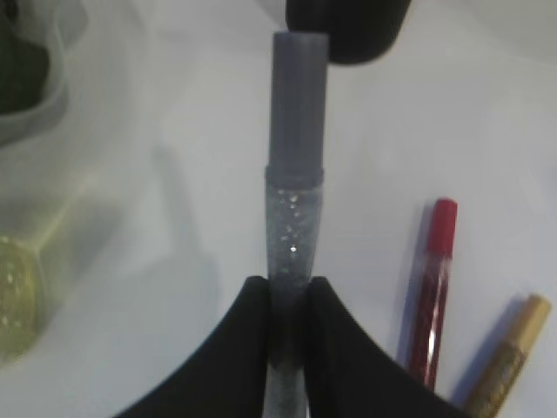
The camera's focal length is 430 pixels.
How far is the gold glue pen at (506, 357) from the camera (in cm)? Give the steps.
Real size ≈ 1.4 cm
Edge pixels: (496, 351), (523, 366)
Size in the image = √((523 − 496)² + (366 − 351)²) = 31 px
Distance from the camera = focal length × real size / size in the image = 430 × 1.4 / 31 = 19.4 cm
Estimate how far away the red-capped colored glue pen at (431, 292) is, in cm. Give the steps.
Real size ≈ 1.3 cm
Edge pixels: (421, 291), (446, 295)
Size in the image = √((446 − 421)² + (295 − 291)²) = 25 px
Distance from the camera = focal length × real size / size in the image = 430 × 1.3 / 25 = 22.4 cm
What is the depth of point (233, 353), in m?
0.08
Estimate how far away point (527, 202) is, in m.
0.25
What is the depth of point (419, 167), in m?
0.25
